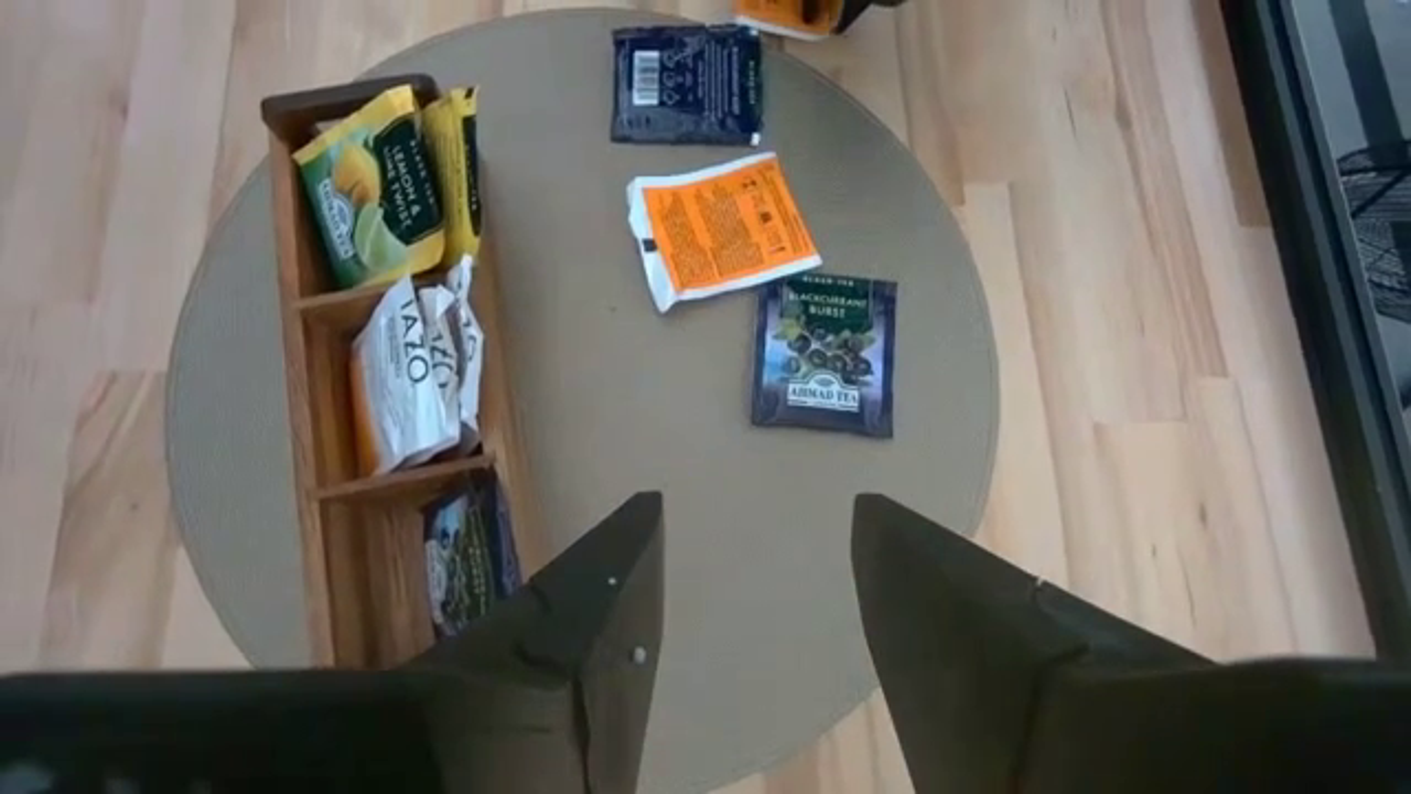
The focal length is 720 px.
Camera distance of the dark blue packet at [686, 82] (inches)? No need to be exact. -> 14 in
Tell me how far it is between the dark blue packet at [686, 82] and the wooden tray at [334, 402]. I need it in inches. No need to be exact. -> 9 in
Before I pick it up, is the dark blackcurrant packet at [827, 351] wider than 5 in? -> no
